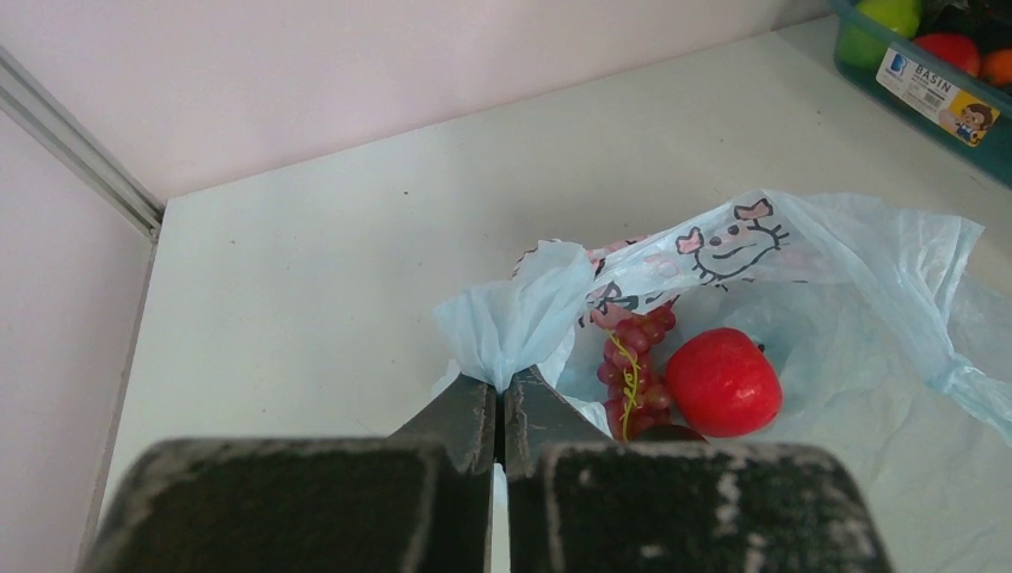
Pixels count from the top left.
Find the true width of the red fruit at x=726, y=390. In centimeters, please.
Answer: About 6.7 cm.
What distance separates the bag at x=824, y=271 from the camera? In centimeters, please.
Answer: About 29.1 cm.
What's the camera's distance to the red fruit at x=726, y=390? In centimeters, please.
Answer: About 34.3 cm.
